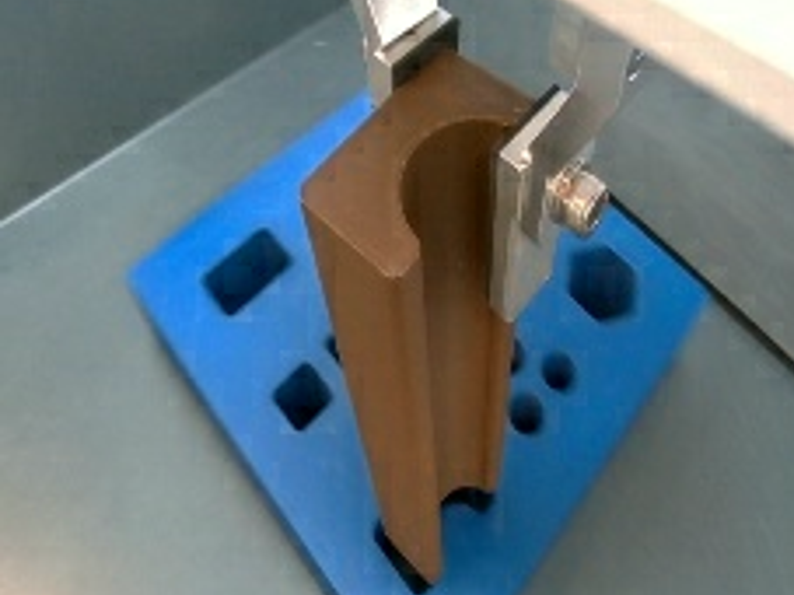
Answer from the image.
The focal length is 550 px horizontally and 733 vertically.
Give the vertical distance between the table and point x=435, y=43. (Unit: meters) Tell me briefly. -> Measured up from the table, point x=435, y=43 is at 0.203 m.
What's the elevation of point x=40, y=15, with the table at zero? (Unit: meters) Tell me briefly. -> Measured up from the table, point x=40, y=15 is at 0.074 m.
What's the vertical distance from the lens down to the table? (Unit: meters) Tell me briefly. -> The camera is 0.282 m above the table.
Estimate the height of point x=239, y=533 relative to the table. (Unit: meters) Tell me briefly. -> Point x=239, y=533 is 0.000 m above the table.
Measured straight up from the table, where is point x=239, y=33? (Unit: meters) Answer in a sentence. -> Relative to the table, the height of point x=239, y=33 is 0.021 m.
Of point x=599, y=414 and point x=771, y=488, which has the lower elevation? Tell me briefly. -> The one that's lower is point x=771, y=488.
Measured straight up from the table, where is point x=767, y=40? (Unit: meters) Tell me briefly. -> Measured up from the table, point x=767, y=40 is at 0.248 m.
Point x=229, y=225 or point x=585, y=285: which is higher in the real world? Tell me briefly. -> The one that's higher is point x=229, y=225.
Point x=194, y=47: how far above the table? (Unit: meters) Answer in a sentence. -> Relative to the table, the height of point x=194, y=47 is 0.027 m.
